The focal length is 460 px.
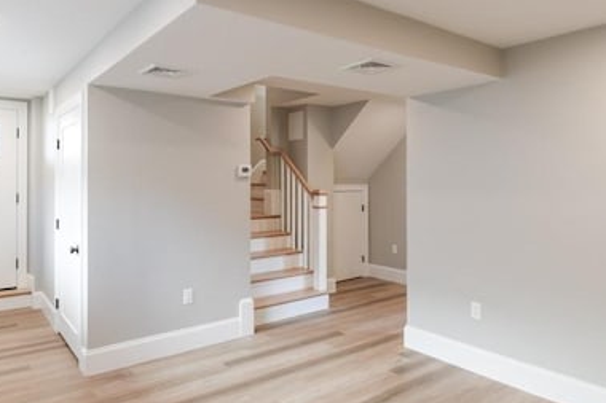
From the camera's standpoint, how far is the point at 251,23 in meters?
2.12

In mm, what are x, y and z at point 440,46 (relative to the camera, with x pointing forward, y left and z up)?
(2879, -864, 973)

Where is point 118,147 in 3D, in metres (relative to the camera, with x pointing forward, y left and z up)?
(3.50, 1.43, 0.42)

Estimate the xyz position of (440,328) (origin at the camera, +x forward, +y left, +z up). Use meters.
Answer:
(3.73, -1.11, -1.03)

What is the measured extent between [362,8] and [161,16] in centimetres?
105

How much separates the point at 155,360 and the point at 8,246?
294 cm

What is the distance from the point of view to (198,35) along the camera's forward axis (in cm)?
228

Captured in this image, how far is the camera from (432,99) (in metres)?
3.76

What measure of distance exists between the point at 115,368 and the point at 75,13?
2514mm

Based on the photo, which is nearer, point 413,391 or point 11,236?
point 413,391

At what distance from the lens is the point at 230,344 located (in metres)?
3.98

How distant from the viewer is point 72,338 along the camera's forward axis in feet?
12.4

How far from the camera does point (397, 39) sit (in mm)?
2631

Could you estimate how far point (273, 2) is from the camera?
211 centimetres

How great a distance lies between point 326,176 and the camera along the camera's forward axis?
6165mm

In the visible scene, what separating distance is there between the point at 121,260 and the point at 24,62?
1.81 metres

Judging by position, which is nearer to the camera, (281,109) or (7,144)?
(7,144)

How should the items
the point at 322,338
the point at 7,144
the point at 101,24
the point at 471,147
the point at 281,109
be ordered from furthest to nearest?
1. the point at 281,109
2. the point at 7,144
3. the point at 322,338
4. the point at 471,147
5. the point at 101,24

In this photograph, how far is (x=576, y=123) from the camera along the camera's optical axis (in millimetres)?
2904

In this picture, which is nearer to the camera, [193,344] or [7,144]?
[193,344]

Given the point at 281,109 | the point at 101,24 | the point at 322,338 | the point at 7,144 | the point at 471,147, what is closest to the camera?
the point at 101,24

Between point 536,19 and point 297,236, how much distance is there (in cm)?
349

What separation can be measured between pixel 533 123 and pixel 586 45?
21.6 inches
